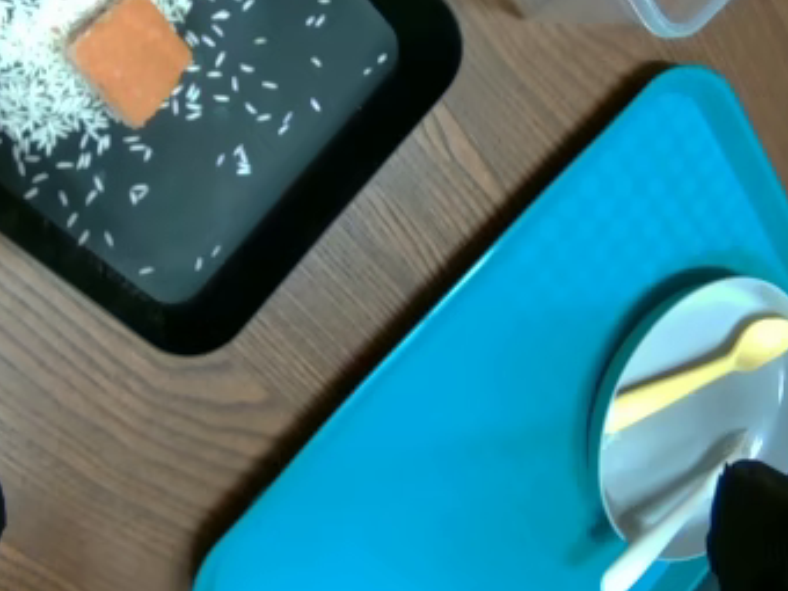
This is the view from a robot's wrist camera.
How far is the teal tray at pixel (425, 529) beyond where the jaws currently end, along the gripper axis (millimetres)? 227 mm.
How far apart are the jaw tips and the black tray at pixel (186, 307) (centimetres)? 25.1 cm.
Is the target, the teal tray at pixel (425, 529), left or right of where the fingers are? Right.
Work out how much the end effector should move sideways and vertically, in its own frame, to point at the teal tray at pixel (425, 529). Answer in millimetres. Right 38 mm, then down 264 mm.
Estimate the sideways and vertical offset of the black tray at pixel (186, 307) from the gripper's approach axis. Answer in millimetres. Left 76 mm, then down 110 mm.
